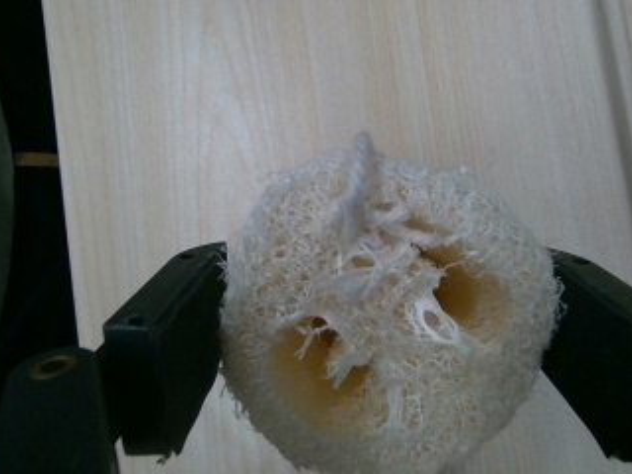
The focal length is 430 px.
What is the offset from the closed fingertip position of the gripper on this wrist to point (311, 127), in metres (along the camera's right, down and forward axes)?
(-0.015, -0.047, 0.046)

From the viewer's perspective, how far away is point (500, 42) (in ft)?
0.486

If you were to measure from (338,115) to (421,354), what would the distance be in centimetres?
11.3

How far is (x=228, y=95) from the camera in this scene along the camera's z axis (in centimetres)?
16.4

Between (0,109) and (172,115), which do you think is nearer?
(172,115)

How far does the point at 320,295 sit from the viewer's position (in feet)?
0.208

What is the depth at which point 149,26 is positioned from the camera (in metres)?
0.171

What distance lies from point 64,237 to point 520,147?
27.6 cm

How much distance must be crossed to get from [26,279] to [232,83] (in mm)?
206

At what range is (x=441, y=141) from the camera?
150 millimetres

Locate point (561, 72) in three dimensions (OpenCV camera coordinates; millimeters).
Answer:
(85, -57, 144)

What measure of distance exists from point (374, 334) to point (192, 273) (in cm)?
3.6

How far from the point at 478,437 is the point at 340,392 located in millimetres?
22

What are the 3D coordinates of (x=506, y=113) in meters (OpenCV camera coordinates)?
(0.067, -0.043, 0.147)

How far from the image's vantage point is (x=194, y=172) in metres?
0.165

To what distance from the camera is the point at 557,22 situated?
14.5 centimetres

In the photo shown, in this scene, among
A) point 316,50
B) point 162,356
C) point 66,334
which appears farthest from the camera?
point 66,334

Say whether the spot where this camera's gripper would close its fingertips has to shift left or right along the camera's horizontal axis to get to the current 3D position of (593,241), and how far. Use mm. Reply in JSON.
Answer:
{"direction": "right", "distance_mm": 80}

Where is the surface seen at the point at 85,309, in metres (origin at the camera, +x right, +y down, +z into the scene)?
(-0.090, 0.028, 0.171)

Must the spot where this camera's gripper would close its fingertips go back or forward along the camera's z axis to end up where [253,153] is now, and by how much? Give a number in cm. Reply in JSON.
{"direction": "forward", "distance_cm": 5.0}

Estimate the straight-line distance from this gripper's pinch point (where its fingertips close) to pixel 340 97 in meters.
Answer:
0.073

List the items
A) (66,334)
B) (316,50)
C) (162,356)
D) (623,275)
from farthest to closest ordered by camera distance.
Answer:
(66,334) → (316,50) → (623,275) → (162,356)

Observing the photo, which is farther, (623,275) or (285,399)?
(623,275)

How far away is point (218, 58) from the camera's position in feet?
0.543

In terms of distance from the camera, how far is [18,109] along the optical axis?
0.291m

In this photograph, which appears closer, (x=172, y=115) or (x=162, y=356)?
(x=162, y=356)

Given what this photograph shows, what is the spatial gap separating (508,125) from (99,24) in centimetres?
16.3
